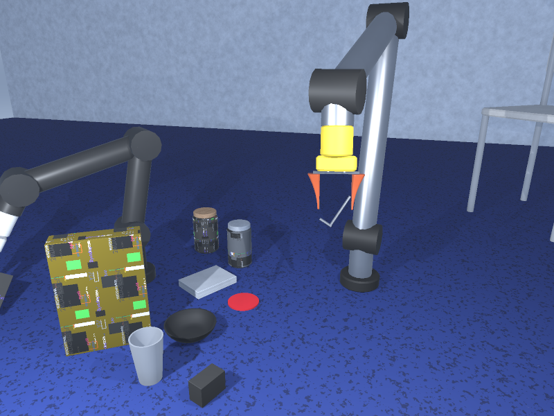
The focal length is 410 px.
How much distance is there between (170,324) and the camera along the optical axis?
3.304 feet

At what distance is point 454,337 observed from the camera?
997 mm

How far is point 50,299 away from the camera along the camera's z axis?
1150mm

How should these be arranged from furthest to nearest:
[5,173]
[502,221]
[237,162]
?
[237,162], [502,221], [5,173]

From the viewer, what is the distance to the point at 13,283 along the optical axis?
4.048 feet

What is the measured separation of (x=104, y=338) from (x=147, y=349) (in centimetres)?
19.9

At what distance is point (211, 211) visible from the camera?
4.671ft

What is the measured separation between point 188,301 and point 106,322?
254 millimetres

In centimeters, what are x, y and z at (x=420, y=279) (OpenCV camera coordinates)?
(44.6, 22.0, 127.2)

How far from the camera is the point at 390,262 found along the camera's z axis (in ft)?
4.526

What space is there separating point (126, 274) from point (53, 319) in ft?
1.045

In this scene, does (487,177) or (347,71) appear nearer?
(347,71)

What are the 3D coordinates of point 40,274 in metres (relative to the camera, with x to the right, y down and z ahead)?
(-0.744, 0.210, 1.288)

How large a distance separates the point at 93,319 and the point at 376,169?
0.802 meters

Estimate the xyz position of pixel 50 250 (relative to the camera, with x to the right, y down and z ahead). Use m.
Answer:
(-0.466, 0.088, 0.843)

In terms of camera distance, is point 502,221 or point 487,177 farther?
point 487,177

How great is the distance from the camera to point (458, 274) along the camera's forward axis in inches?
51.28

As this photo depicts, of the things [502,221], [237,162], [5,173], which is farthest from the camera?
[237,162]

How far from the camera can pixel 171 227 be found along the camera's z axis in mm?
1677

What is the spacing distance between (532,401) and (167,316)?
2.759ft

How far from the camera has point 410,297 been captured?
117.1 centimetres

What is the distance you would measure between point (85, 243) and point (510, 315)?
1.067 meters

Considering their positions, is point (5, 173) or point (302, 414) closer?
point (302, 414)
